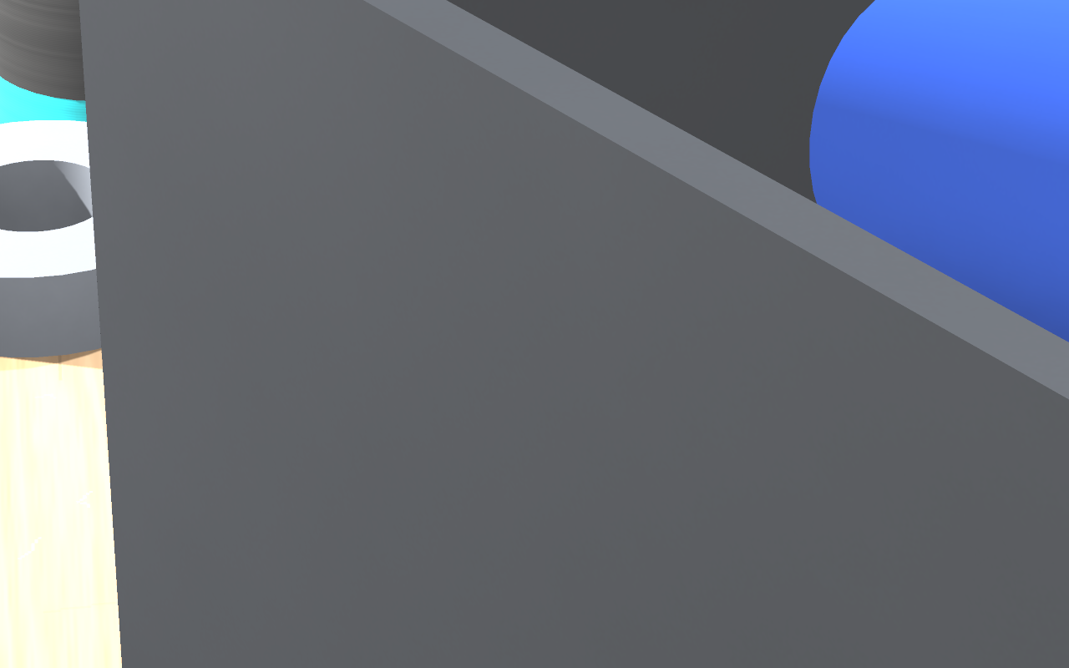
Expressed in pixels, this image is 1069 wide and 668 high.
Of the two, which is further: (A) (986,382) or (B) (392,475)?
(B) (392,475)

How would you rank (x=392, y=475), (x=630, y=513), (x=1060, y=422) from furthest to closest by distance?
1. (x=392, y=475)
2. (x=630, y=513)
3. (x=1060, y=422)

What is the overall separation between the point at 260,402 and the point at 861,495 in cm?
12.7

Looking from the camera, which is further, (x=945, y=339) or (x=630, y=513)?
(x=630, y=513)

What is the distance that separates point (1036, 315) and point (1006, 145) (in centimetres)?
2.6

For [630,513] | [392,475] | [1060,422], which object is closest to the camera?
[1060,422]

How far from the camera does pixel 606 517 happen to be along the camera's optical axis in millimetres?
383

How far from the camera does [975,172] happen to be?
0.455 metres

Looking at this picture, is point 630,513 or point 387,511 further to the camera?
point 387,511

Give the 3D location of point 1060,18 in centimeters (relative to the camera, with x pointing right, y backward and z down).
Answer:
(7.8, -45.6, -4.7)

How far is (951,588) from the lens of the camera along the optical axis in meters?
0.334

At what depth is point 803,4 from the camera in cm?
53.8

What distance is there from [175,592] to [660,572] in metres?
0.130

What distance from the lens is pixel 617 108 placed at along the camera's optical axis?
364mm

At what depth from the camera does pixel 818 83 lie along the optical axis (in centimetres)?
54.9

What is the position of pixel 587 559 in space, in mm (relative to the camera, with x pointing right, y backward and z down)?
(7, -389, 28)

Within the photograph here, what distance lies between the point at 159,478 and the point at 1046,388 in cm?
19.8

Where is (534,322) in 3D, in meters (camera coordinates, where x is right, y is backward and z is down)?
(0.000, -0.381, -0.001)

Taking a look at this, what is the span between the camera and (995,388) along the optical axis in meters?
0.318

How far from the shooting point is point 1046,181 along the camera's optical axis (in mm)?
442

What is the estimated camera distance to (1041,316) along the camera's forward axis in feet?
1.492

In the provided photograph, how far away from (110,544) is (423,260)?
0.659 ft

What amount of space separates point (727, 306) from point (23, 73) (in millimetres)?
387
